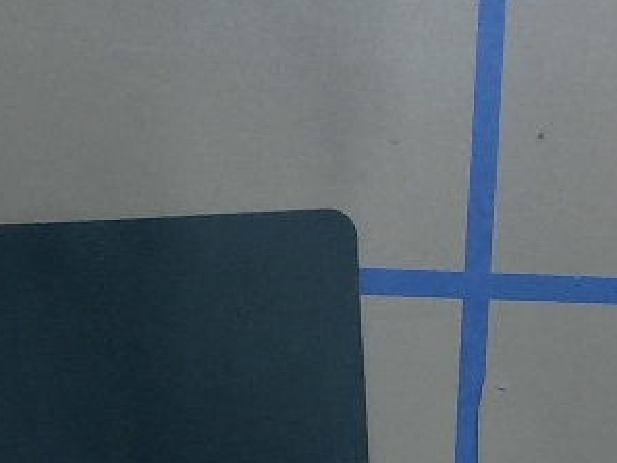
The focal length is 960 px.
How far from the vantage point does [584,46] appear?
14.08 inches

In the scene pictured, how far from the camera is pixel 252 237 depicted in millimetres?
353

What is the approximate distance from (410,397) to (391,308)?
0.034 m

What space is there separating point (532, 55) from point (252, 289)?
0.446ft

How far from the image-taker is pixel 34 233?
1.152 ft

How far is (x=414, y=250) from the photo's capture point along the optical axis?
0.355 metres

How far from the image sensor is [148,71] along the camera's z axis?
35.4cm

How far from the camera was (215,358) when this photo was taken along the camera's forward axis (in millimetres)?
352

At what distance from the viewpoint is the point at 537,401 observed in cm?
35.5

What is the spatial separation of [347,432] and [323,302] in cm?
5.0

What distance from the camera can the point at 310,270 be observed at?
0.353 m

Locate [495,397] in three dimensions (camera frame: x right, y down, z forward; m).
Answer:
(0.070, 0.062, 0.355)

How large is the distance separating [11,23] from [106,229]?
0.268 feet

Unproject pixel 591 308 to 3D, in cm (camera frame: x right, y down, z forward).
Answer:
(10.6, 2.9, 35.6)

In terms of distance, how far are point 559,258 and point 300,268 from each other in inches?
3.83

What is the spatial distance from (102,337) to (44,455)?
4.8cm

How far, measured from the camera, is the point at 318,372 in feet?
1.157

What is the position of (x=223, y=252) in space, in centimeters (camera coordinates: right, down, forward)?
(-3.1, 0.8, 35.3)
